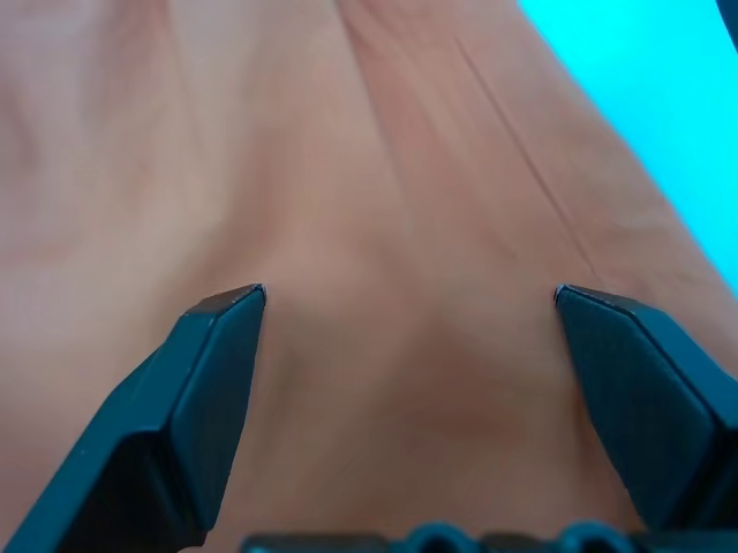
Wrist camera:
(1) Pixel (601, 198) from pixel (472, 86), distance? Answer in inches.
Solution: Close to 1.8 in.
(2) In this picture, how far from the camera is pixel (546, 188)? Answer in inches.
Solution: It's roughly 4.3 in from the lens.
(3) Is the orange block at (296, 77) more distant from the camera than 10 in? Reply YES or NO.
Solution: The camera can't see the orange block from here.
